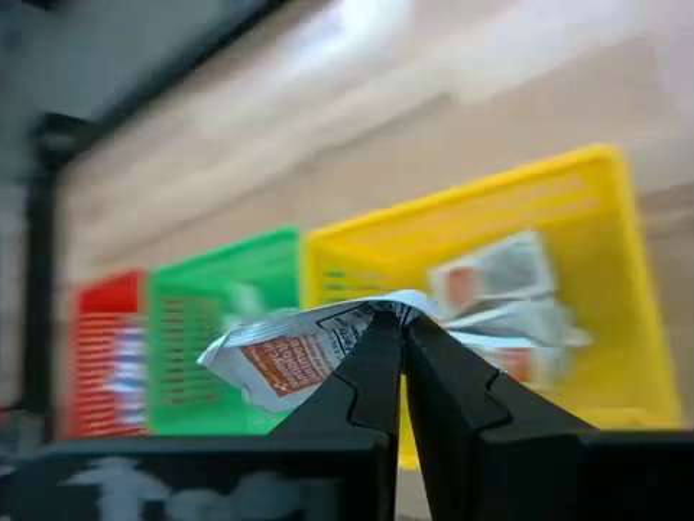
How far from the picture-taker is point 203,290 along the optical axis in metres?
0.355

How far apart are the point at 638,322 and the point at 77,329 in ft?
1.357

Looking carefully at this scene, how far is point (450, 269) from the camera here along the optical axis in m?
0.251

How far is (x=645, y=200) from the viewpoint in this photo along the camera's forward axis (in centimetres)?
20.0

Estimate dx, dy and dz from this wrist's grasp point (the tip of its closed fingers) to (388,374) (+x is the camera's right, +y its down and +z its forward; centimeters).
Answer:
(-0.8, 0.0, -3.3)

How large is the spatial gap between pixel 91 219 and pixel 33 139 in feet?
0.501

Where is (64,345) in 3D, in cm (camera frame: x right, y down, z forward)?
(-31.5, 9.4, 53.6)

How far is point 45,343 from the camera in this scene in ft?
1.782

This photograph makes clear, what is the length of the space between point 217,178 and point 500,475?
0.373 metres

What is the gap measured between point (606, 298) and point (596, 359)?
2.7cm

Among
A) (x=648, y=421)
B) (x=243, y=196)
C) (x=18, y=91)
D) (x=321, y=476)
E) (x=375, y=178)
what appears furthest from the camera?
(x=18, y=91)

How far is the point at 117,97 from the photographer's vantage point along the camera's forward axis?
48.9 cm

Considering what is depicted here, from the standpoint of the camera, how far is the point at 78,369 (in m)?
0.402

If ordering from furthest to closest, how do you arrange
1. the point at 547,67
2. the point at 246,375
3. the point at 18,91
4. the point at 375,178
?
the point at 18,91, the point at 375,178, the point at 547,67, the point at 246,375

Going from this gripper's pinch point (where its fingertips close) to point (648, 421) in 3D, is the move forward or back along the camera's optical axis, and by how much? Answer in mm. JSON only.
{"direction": "forward", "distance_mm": 71}

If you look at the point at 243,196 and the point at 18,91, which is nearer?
the point at 243,196

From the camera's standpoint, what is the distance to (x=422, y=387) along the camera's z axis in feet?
0.283

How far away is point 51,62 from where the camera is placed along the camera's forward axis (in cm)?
252.5

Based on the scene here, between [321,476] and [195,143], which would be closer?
[321,476]

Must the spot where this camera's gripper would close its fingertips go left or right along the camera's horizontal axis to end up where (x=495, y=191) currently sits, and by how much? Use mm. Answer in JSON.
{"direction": "right", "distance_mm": 46}

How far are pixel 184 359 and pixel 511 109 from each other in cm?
27.0

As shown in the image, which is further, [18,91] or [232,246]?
[18,91]

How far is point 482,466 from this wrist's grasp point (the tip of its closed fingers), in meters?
0.050

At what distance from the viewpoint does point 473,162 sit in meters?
0.253

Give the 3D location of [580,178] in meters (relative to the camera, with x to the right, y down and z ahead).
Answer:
(0.091, -0.032, 0.179)

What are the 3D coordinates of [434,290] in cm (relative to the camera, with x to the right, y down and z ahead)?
(4.8, 1.6, 25.5)

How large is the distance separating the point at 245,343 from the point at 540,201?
14.1 centimetres
